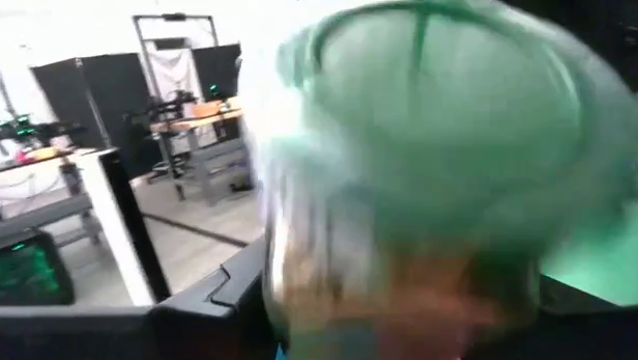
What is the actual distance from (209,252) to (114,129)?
2.05m

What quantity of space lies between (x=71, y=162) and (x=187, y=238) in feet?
3.04

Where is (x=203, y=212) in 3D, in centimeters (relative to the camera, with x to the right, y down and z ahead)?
(-108.0, 30.2, 316.7)

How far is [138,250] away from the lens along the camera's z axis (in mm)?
1532

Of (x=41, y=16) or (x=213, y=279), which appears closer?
(x=213, y=279)

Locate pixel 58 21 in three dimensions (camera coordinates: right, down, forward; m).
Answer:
(-2.623, -1.597, 3.427)

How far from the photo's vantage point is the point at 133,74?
358.7 cm

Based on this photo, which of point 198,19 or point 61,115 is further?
point 198,19

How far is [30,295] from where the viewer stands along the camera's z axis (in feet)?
6.42

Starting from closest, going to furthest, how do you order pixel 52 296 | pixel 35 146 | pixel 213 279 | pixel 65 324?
pixel 65 324, pixel 213 279, pixel 52 296, pixel 35 146

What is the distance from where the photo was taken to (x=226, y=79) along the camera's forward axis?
12.553 ft

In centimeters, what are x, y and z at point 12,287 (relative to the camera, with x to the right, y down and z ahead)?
(-171.5, 60.4, 190.4)

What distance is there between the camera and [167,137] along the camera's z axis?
133.57 inches

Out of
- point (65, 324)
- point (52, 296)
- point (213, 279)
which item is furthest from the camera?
point (52, 296)

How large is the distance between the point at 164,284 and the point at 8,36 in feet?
10.76

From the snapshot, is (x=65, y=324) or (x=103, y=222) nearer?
(x=65, y=324)

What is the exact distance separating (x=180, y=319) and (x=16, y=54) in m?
4.49

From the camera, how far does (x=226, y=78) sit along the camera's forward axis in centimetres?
382.4

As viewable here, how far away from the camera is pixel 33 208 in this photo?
2117 millimetres

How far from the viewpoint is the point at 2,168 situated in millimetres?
1976

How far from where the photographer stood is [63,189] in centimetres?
247.2

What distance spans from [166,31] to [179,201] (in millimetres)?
1877

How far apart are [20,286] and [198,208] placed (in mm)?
1493
